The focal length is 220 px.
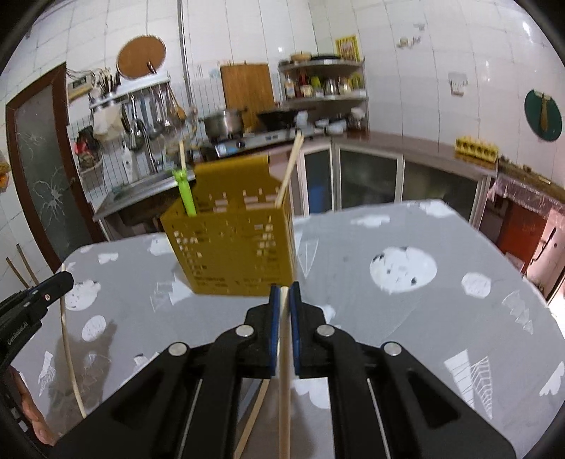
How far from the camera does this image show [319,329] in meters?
0.078

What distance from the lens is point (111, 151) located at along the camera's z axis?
1066mm

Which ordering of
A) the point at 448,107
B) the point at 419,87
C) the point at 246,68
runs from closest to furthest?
the point at 448,107
the point at 419,87
the point at 246,68

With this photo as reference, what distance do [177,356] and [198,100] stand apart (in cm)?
169.3

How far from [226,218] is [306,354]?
0.179 m

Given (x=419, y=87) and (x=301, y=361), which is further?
(x=419, y=87)

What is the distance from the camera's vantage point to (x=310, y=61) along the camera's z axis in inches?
53.39

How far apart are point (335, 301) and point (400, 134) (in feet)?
5.723

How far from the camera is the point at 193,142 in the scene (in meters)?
1.392

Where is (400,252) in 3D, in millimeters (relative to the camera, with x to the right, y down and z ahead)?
(187, 34, 312)

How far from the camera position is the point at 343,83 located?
4.839 ft

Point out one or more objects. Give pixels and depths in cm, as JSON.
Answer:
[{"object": "green utensil", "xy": [186, 194], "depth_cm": 27.6}, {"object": "yellow perforated utensil holder", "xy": [232, 254], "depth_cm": 24.9}, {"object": "grey patterned table", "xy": [353, 282], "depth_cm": 27.9}]

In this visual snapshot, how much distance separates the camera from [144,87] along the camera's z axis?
963 mm

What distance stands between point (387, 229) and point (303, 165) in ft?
3.538

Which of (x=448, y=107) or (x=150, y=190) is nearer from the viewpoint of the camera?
(x=150, y=190)

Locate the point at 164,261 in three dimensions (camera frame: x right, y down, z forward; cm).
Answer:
(-22.7, 5.6, 36.8)

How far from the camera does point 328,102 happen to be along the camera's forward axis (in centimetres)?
173.6

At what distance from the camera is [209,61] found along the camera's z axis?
1197 mm
